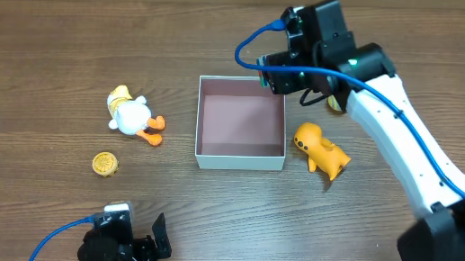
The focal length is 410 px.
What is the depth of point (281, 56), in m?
0.674
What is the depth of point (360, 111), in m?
0.522
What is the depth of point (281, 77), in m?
0.680
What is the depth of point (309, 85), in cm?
66.1
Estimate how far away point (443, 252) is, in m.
0.449
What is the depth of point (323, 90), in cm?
56.3
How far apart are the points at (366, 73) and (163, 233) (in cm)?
44.3
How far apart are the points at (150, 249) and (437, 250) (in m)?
0.471
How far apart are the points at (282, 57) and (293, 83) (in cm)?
4.7
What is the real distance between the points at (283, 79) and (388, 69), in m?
0.204
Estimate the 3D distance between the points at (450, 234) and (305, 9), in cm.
34.8
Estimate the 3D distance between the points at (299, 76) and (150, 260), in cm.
40.8
